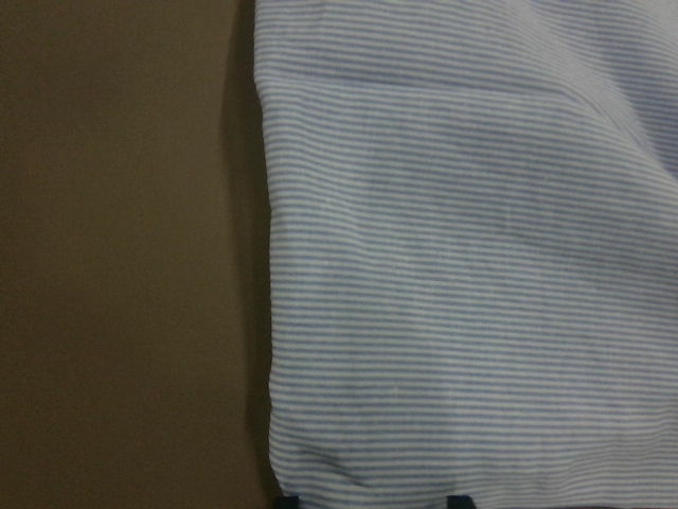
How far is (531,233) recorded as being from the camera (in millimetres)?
179

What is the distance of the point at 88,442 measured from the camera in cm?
14.2

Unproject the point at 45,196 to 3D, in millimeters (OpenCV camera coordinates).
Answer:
(-90, -19, 150)

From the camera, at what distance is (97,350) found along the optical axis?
14.7 centimetres

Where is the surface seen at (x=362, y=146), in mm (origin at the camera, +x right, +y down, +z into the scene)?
(8, -38, 170)

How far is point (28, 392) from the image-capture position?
0.461 feet

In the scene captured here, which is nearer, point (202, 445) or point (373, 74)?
point (202, 445)

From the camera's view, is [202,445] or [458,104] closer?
[202,445]

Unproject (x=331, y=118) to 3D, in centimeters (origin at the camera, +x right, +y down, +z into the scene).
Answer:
(-0.3, -4.8, 17.0)

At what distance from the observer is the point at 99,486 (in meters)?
0.141

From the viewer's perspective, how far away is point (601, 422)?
6.70 inches

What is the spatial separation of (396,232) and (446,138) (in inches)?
1.48

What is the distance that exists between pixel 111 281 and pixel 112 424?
0.042m

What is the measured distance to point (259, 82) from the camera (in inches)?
6.67

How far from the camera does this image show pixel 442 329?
16.2cm

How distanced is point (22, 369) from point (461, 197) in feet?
0.487

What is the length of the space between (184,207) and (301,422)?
0.255 feet

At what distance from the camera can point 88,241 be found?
0.151 m

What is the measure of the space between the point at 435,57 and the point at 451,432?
0.126m

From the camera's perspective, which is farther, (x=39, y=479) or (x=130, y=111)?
(x=130, y=111)
